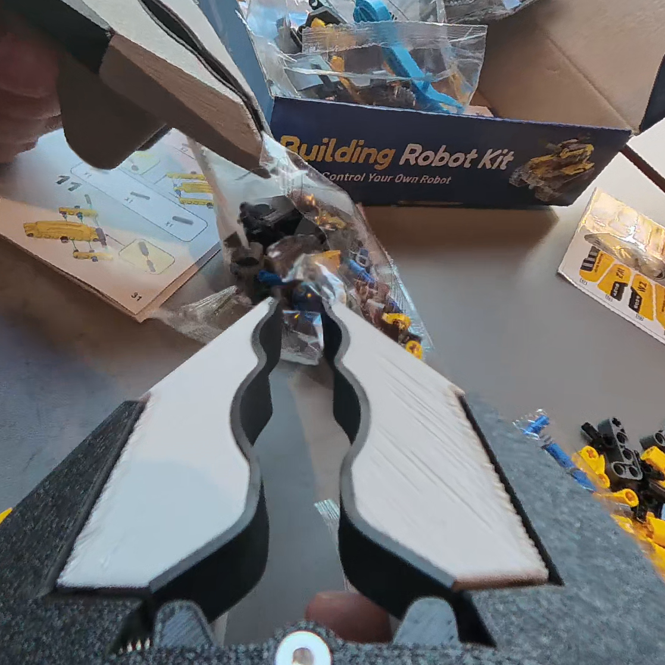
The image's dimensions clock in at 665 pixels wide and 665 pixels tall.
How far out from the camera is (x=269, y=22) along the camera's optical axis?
0.979 ft

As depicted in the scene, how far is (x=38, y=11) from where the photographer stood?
0.434ft

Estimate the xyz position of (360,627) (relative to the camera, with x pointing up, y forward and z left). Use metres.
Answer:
(-0.097, 0.154, -0.009)

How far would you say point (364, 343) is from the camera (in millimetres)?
115

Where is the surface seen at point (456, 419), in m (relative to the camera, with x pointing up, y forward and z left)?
(-0.017, 0.092, -0.023)

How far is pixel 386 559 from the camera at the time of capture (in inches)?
2.66

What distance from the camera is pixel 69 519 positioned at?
0.068 meters

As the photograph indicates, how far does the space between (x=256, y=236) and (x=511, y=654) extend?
155 mm

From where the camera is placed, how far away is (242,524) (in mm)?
69

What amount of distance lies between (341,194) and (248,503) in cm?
14.5

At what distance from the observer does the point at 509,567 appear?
0.065 metres

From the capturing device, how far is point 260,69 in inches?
9.02

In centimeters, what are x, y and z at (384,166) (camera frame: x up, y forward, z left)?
(8.8, 26.2, -2.7)

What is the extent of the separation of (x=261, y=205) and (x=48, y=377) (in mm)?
102

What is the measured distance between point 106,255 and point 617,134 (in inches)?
11.58

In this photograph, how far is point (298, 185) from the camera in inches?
7.18
